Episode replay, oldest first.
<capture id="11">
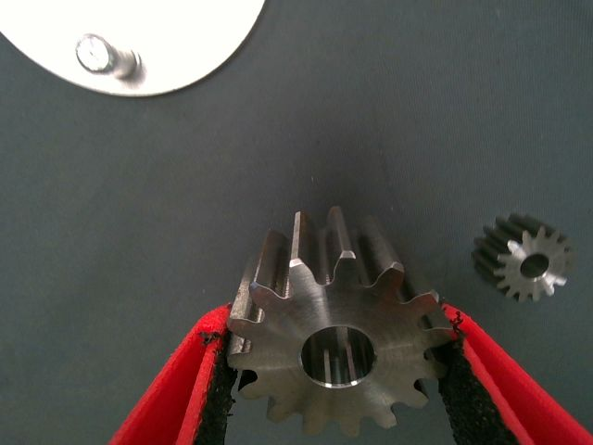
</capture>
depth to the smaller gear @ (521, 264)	18.2 cm.
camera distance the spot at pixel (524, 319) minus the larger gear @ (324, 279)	13.8 cm.
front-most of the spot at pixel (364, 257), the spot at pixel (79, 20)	The spot at pixel (364, 257).
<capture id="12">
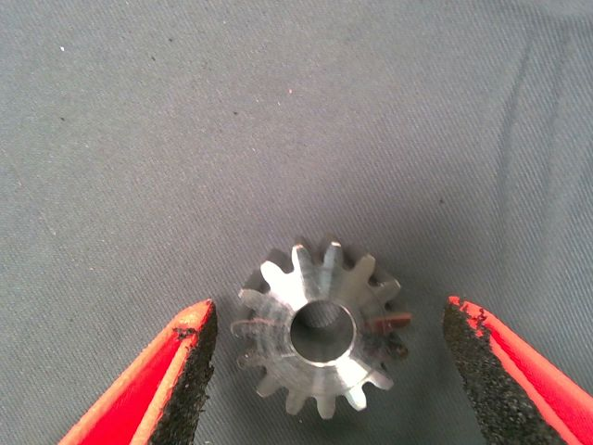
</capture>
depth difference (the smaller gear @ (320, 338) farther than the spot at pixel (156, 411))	3.3 cm.
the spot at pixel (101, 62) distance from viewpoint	10.3 cm.
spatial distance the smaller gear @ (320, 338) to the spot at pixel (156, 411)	4.5 cm.
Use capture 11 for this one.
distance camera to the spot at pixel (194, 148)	18.2 cm.
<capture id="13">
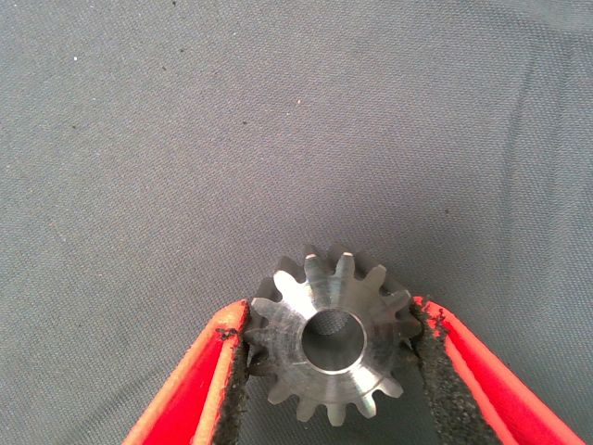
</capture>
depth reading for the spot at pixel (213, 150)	10.7 cm.
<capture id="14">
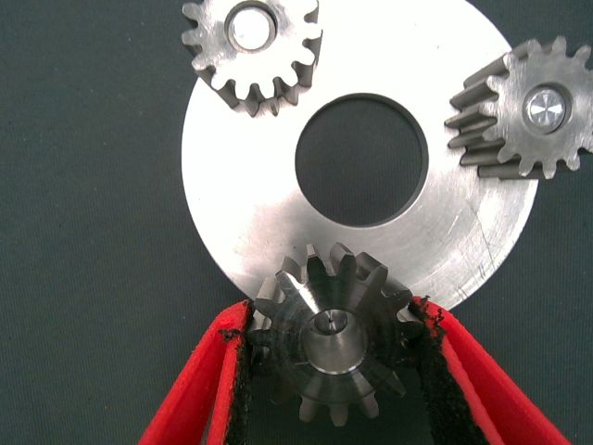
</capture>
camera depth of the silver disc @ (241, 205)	14.0 cm.
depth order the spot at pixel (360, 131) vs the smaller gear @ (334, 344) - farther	The spot at pixel (360, 131).
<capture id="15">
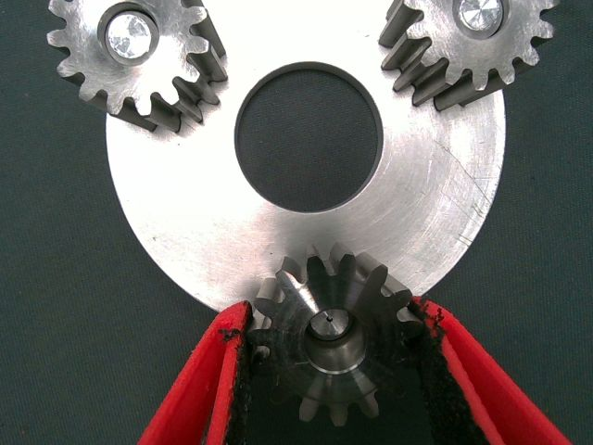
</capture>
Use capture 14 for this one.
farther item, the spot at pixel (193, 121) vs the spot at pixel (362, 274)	The spot at pixel (193, 121).
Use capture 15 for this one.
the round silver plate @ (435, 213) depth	12.9 cm.
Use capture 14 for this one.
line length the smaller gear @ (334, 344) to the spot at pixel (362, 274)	1.8 cm.
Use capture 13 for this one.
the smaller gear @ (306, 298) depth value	8.1 cm.
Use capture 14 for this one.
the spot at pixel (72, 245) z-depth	14.9 cm.
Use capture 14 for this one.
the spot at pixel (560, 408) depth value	15.5 cm.
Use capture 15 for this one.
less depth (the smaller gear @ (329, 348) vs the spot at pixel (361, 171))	The smaller gear @ (329, 348).
